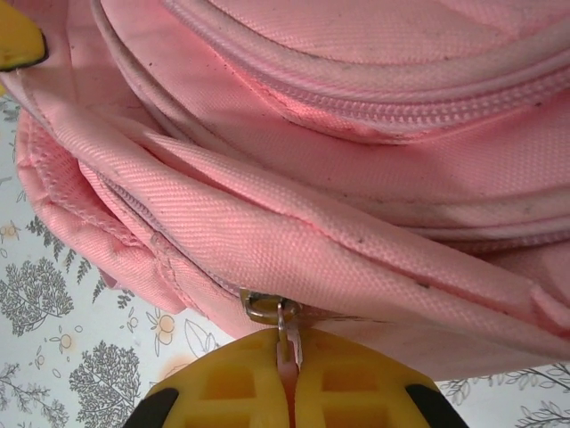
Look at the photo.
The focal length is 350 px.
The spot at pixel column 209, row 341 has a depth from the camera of 0.20 metres.
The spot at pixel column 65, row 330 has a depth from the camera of 0.23 metres.
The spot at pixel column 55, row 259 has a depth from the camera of 0.24 metres.
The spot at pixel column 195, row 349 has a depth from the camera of 0.20 metres.
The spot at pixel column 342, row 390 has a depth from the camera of 0.07 metres.
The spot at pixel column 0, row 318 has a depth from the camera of 0.25 metres.
